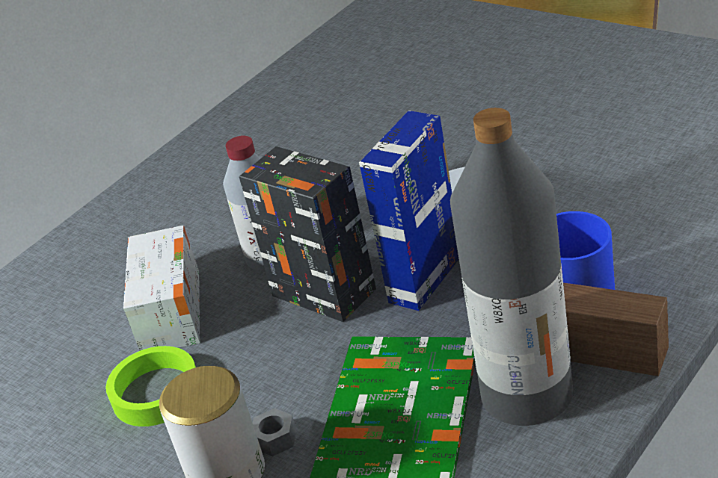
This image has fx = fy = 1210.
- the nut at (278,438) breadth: 37 mm
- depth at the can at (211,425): 1056 mm
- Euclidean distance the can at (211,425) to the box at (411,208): 316 mm
